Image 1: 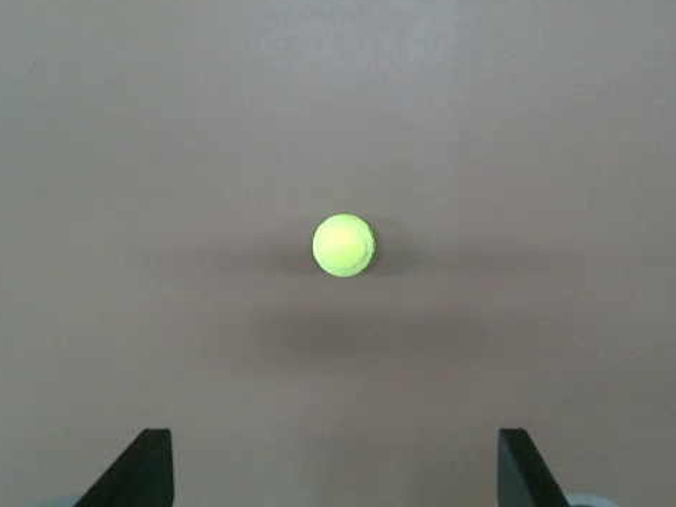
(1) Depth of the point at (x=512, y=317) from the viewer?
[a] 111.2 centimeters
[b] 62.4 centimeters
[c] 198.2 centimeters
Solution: b
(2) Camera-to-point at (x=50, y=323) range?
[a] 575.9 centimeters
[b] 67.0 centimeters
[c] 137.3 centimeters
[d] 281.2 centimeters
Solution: b
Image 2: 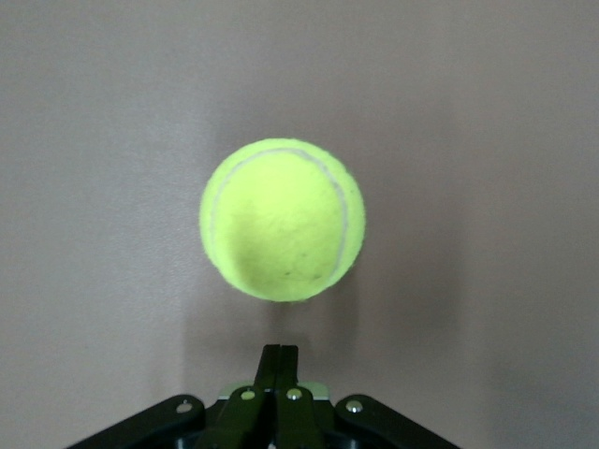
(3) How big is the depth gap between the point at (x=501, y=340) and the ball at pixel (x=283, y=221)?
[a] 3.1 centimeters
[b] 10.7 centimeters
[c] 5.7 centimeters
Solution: c
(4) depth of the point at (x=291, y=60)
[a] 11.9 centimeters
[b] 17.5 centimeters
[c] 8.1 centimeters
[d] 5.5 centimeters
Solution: b
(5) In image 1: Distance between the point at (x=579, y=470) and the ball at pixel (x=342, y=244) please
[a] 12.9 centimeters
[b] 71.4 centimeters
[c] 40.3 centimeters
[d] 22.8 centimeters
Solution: c
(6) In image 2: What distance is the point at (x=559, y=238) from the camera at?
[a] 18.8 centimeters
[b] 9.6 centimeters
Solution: a
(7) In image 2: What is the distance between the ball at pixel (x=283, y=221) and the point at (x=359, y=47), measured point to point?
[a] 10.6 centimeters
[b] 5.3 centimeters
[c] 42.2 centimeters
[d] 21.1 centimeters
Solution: a
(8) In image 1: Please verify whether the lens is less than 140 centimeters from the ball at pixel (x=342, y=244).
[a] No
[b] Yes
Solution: b
